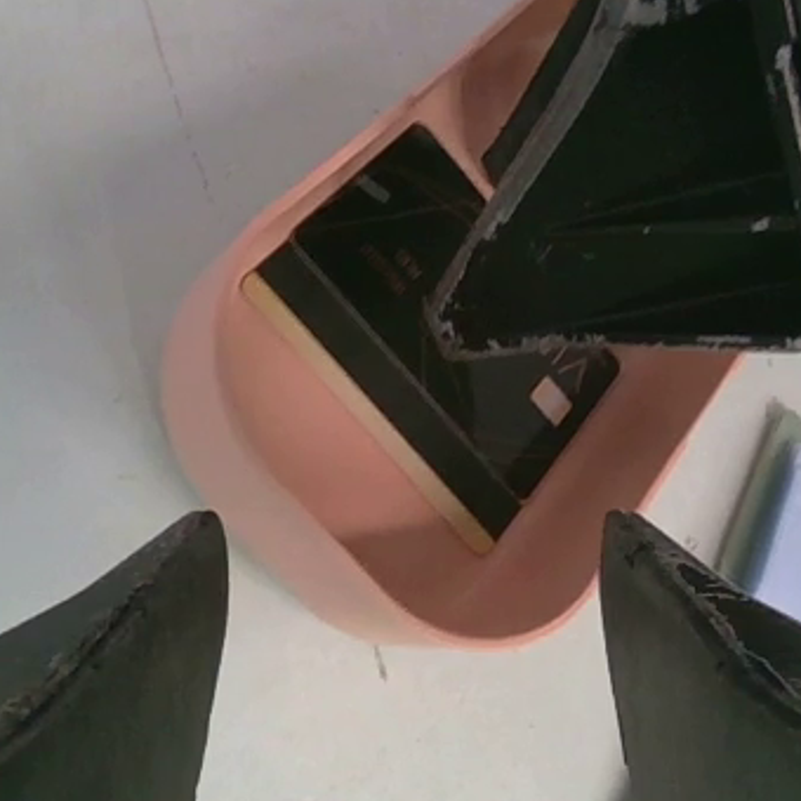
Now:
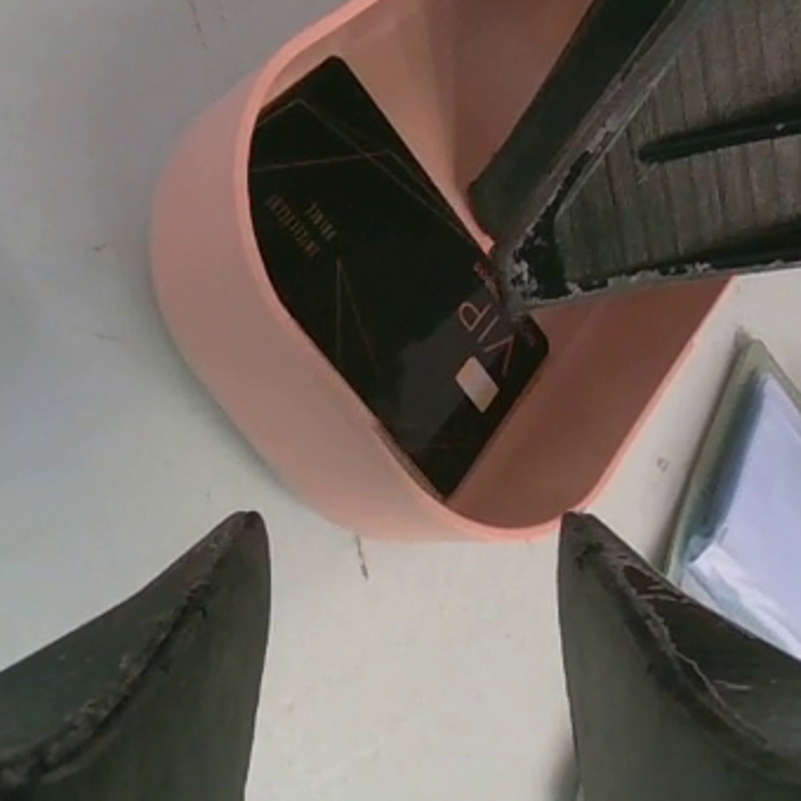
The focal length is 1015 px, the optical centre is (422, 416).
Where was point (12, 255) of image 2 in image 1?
[41, 413]
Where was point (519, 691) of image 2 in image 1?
[546, 779]
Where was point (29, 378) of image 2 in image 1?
[59, 521]
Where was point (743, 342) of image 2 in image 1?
[775, 413]
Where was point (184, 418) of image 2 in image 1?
hidden
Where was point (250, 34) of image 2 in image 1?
[254, 183]
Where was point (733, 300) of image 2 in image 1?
[754, 371]
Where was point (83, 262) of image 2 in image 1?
[105, 412]
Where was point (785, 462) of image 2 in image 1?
out of view
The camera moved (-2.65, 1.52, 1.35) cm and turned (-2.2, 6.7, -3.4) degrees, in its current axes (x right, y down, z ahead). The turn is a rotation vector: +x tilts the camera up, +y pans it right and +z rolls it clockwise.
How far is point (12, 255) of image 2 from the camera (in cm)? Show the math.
Match in image 1: (41, 413)
Lens distortion: small
Without the rotation = (41, 413) rotated by (2.2, -6.7, 3.4) degrees = (-100, 345)
Disparity in x = -100 - 12 = -112 px
Pixels from centre = -100 - 422 = -522 px
Depth = (focal length · move right - pixels from centre · move ahead) / disparity = (1015 · (-2.65) - (-522) · 1.35) / (-112) = (-2689.75 - (-704.7)) / (-112) = -1985.05 / (-112) = 17.7 cm
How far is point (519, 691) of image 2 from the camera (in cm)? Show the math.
Match in image 1: (546, 779)
Lens distortion: small
Without the rotation = (546, 779) rotated by (2.2, -6.7, 3.4) degrees = (406, 737)
Disparity in x = 406 - 519 = -113 px
Pixels from centre = 406 - 422 = -16 px
Depth = (focal length · move right - pixels from centre · move ahead) / disparity = (1015 · (-2.65) - (-16) · 1.35) / (-113) = (-2689.75 - (-21.6)) / (-113) = -2668.15 / (-113) = 23.6 cm
